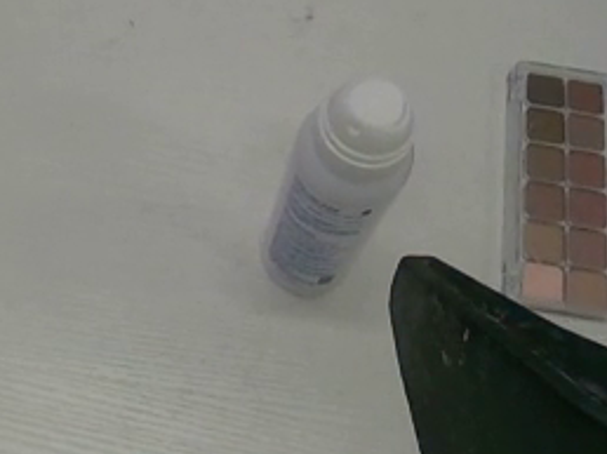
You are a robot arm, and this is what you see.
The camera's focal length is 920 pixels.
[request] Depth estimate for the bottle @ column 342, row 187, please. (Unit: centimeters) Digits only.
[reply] 32
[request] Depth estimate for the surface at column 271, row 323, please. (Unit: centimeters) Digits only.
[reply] 44
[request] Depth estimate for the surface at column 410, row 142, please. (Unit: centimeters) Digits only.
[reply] 31
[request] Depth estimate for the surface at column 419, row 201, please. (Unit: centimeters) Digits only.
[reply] 47
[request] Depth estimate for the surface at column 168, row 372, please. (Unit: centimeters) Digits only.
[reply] 42
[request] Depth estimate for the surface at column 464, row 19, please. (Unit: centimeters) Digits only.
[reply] 51
